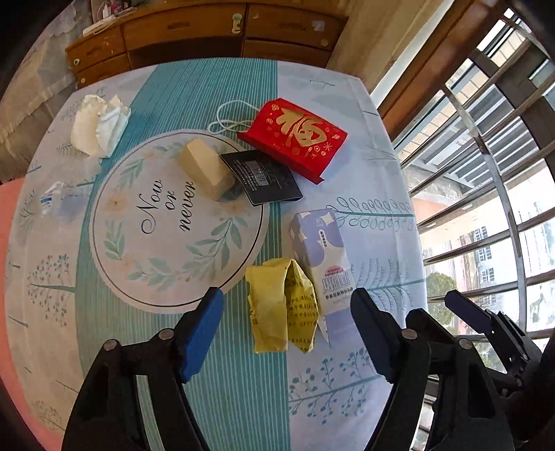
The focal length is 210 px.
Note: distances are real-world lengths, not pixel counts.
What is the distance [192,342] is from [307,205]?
176 millimetres

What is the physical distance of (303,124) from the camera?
193 millimetres

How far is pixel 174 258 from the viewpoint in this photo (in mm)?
176

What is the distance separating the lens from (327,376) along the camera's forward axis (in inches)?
6.82

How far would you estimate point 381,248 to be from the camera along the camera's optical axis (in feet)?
0.734

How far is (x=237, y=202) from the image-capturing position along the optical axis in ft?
0.669

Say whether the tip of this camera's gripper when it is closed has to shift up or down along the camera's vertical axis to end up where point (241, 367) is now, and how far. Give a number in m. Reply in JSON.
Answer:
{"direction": "down", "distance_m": 0.079}

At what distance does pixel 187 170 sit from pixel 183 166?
0.010 m

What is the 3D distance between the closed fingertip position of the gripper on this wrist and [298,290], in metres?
0.028

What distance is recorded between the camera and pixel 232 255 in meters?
0.189

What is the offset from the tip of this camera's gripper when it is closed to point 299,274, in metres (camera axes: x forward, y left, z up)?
(0.026, -0.010, 0.008)

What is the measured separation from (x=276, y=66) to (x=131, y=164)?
11.47 inches

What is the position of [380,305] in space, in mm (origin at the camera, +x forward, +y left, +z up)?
(205, -100, -71)

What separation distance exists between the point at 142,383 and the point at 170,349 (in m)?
0.146

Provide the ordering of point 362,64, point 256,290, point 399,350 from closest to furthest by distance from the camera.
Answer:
point 399,350, point 256,290, point 362,64

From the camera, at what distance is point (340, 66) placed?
0.532 meters

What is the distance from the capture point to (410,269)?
0.225m

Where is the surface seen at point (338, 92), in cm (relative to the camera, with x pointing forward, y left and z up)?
(29.7, -8.8, 24.9)

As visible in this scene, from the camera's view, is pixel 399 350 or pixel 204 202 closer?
pixel 399 350

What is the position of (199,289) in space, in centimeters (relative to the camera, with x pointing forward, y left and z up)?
(17.4, 7.6, -4.5)

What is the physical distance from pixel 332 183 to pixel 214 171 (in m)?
0.129

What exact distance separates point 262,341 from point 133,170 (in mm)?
224

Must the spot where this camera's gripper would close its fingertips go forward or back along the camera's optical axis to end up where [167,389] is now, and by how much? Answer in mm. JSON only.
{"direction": "back", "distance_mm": 83}

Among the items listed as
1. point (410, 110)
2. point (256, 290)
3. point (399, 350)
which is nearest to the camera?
point (399, 350)

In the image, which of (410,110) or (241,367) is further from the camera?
(410,110)

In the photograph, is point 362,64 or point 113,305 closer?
point 113,305

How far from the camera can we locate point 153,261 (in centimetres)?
17.0
